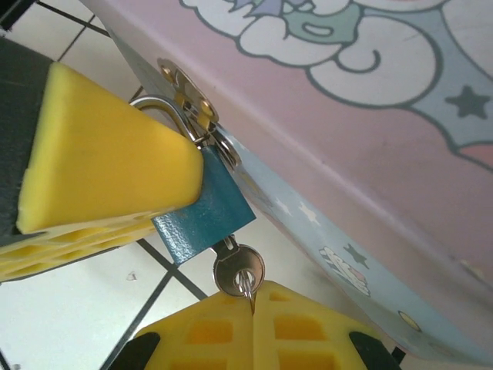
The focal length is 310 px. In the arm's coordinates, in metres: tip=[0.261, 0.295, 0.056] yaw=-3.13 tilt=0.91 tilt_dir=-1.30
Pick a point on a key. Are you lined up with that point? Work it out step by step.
Key: pixel (239, 271)
Spot straight below the gripper: (284, 305)
Error right in the picture ≈ 0.000 m
Error up in the picture ≈ 0.007 m
Picture right, in the arm's axes = (cos(yaw), sin(yaw)) = (cos(-3.13), sin(-3.13)) = (-1.000, -0.012)
Picture up, in the arm's axes = (-sin(yaw), cos(yaw)) = (0.012, -1.000)
Move = error right × picture right + error up × picture up = 0.000 × (-1.000, -0.012) + 0.007 × (0.012, -1.000) = (0.000, -0.007) m
New position = tip + move = (0.261, 0.295) + (0.000, -0.007) = (0.261, 0.288) m
Distance to move = √(0.000² + (-0.007)²) = 0.007 m
Lined up (within 0.02 m)? 0.007 < 0.02, so yes
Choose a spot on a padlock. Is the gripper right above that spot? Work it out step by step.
Padlock: pixel (202, 215)
Spot straight below the gripper: (284, 305)
Error right in the picture ≈ -0.004 m
Error up in the picture ≈ 0.019 m
Picture right, in the arm's axes = (cos(yaw), sin(yaw)) = (cos(-3.13), sin(-3.13)) = (-1.000, -0.012)
Picture up, in the arm's axes = (-sin(yaw), cos(yaw)) = (0.012, -1.000)
Move = error right × picture right + error up × picture up = -0.004 × (-1.000, -0.012) + 0.019 × (0.012, -1.000) = (0.004, -0.019) m
New position = tip + move = (0.261, 0.295) + (0.004, -0.019) = (0.265, 0.276) m
Distance to move = √(0.004² + (-0.019)²) = 0.019 m
Lined up (within 0.02 m)? 0.019 < 0.02, so yes
